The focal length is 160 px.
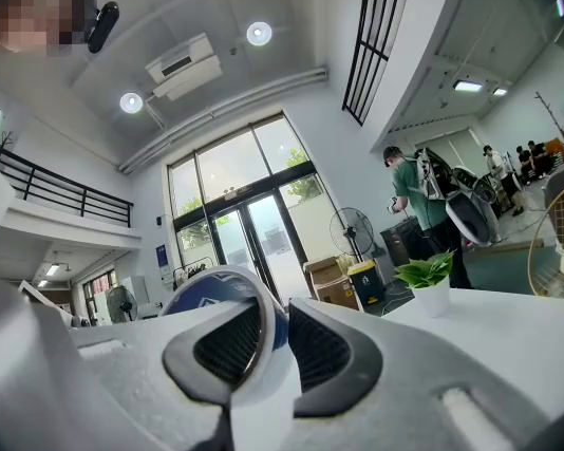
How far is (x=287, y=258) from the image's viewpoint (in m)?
5.743

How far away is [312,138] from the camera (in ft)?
20.429

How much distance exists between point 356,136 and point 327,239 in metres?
4.466

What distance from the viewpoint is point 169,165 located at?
7.274m

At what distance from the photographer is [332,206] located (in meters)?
6.008

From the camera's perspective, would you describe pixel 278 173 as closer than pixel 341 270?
No

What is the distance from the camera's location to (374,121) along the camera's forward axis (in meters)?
4.582

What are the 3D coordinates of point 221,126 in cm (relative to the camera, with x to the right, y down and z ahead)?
(-291.0, -483.4, 678.5)

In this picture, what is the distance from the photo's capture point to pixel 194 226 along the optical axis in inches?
249.77

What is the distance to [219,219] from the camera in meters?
6.301

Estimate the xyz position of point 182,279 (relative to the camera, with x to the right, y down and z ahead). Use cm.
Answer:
(-345.5, 189.5, 491.1)

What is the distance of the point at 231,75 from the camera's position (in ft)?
20.045

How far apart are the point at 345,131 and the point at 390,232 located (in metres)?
4.661

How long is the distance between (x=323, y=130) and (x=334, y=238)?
179.89 inches

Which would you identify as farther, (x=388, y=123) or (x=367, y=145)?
(x=367, y=145)

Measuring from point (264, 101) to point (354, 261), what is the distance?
27.487 feet

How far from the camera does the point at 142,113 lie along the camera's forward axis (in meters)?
5.574

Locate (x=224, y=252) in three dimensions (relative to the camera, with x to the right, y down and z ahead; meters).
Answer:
(-2.218, 1.069, 5.970)

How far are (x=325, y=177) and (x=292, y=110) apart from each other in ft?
13.344

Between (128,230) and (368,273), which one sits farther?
(128,230)

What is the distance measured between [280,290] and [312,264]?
1.718 meters
